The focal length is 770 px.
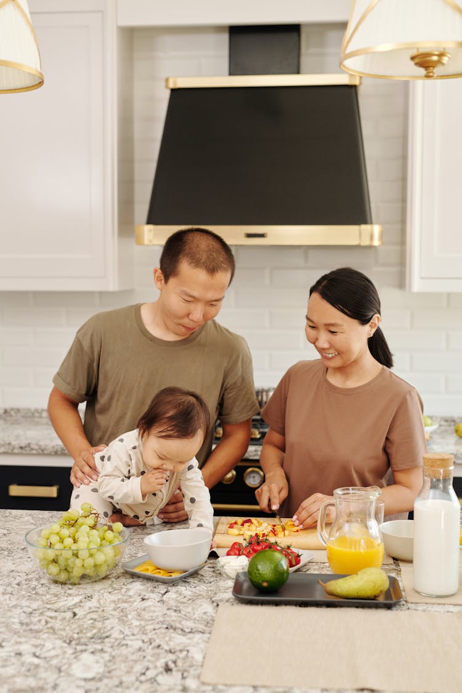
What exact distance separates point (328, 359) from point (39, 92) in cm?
189

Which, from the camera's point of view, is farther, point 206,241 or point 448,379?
point 448,379

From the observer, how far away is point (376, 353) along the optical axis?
2.32 metres

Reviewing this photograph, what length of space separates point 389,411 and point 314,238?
3.92 ft

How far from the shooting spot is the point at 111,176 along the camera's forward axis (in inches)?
127

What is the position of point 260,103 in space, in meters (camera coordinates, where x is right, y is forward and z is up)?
(0.12, 3.20, 1.01)

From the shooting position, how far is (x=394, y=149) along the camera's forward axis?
348 cm

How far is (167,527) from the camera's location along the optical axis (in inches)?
76.5

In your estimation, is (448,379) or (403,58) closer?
(403,58)

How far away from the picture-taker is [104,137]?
321 cm

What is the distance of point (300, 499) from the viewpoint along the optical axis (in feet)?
7.21

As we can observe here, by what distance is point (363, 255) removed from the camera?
3.55 m

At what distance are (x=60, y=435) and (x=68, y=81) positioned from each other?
5.36 ft

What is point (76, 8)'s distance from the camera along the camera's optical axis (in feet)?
10.4

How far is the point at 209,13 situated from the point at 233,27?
231mm

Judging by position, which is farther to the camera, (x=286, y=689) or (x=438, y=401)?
(x=438, y=401)

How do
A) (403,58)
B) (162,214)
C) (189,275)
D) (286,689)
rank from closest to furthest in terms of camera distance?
(286,689), (403,58), (189,275), (162,214)

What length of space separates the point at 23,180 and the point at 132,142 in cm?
57

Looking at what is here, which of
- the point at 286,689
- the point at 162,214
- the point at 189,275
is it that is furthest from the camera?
the point at 162,214

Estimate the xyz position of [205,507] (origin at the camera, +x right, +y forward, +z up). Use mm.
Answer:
(-62, 1862, -390)

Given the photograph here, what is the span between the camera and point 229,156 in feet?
10.5

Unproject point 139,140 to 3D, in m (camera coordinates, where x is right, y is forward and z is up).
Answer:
(-0.43, 3.58, 0.96)

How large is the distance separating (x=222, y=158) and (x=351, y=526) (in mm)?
2000
